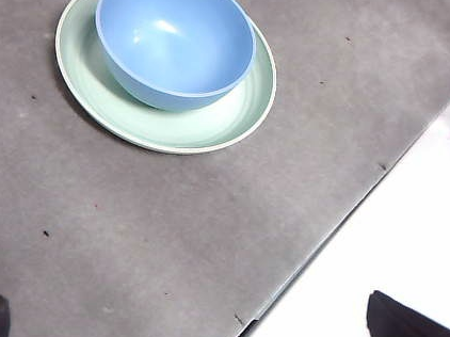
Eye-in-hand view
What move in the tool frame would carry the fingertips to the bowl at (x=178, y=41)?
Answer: 1.2 centimetres to the left / 4.3 centimetres up / 37.0 centimetres forward
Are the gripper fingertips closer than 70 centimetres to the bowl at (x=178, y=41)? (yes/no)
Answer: yes
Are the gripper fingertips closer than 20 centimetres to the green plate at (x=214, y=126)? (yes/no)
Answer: no
